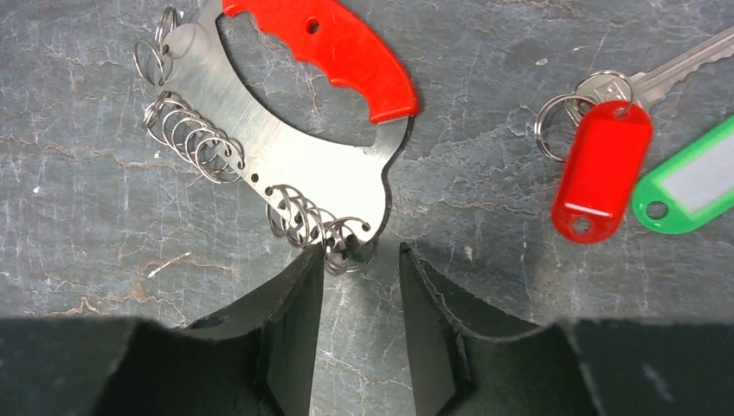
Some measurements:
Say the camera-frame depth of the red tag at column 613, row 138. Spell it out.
Twelve centimetres
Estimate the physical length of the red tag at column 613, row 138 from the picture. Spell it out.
Five centimetres
